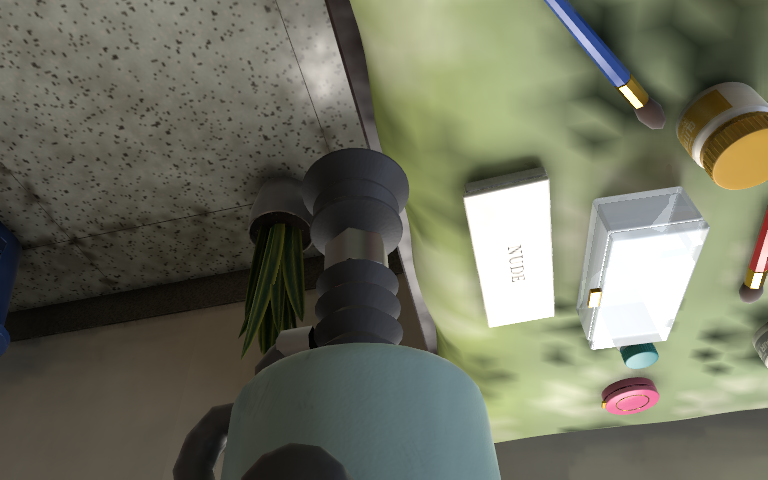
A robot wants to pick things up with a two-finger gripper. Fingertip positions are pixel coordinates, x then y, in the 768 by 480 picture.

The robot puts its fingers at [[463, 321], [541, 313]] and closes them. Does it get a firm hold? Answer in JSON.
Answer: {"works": false, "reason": "slips"}

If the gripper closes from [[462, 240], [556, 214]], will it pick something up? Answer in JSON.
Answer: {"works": true}

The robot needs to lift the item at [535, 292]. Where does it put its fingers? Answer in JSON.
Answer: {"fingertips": [[466, 261], [557, 243]]}

